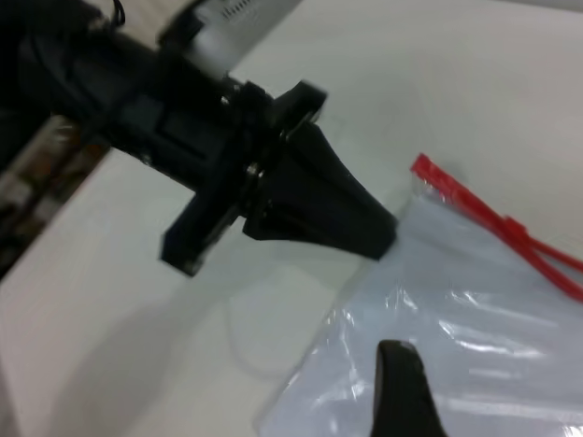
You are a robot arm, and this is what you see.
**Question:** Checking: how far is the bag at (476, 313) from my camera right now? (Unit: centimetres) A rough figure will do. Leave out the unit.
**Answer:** 36

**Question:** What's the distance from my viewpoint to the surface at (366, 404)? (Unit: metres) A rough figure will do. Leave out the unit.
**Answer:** 0.37

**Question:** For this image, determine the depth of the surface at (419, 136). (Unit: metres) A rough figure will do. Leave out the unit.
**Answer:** 0.47

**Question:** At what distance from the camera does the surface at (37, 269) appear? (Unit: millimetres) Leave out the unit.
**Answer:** 739

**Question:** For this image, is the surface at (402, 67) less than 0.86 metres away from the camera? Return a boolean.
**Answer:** true

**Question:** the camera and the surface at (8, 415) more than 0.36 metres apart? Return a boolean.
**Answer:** true

